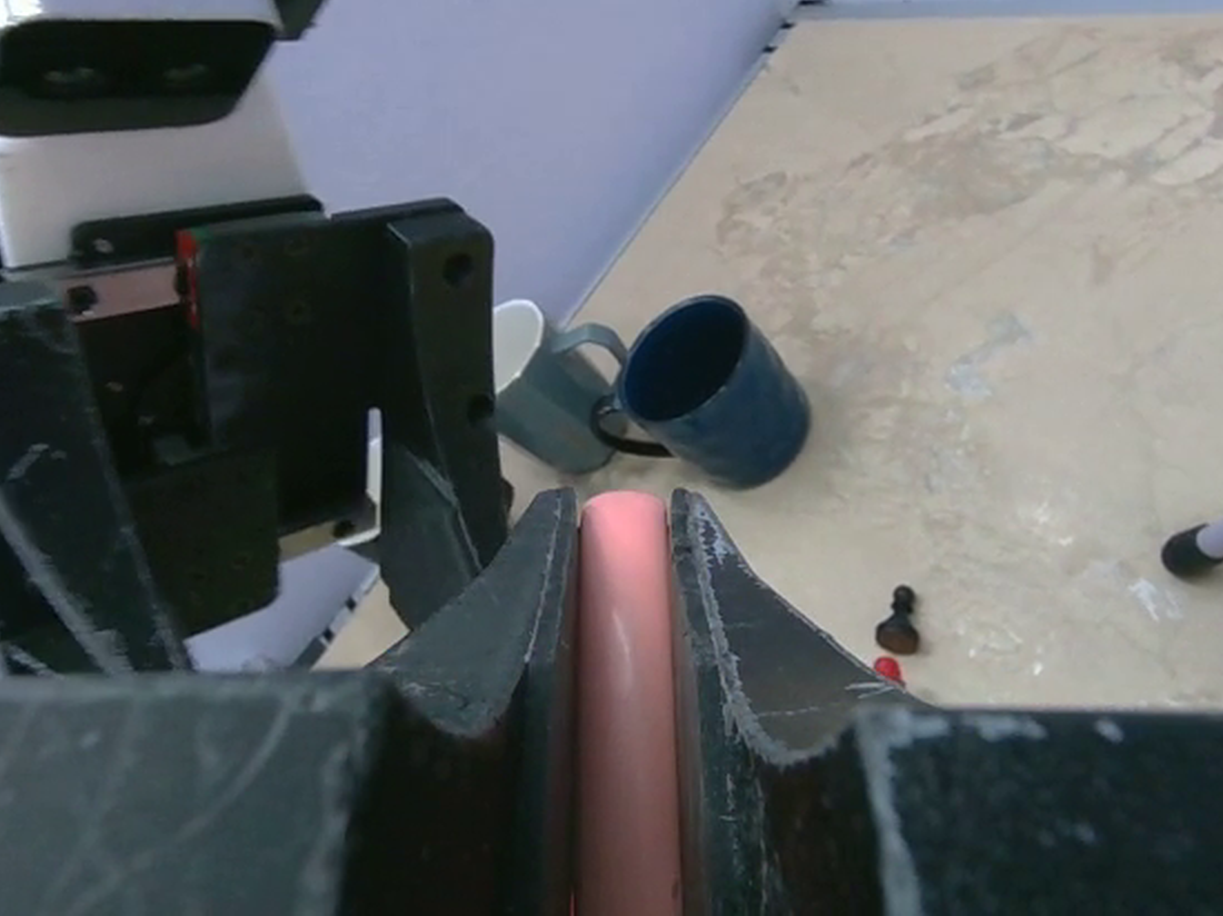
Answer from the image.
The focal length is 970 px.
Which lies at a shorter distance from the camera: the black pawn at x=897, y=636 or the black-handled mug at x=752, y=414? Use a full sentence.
Weighing the black pawn at x=897, y=636 against the black-handled mug at x=752, y=414 for camera distance, the nearer is the black pawn.
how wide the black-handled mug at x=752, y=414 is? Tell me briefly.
The black-handled mug at x=752, y=414 is roughly 4.5 inches across.
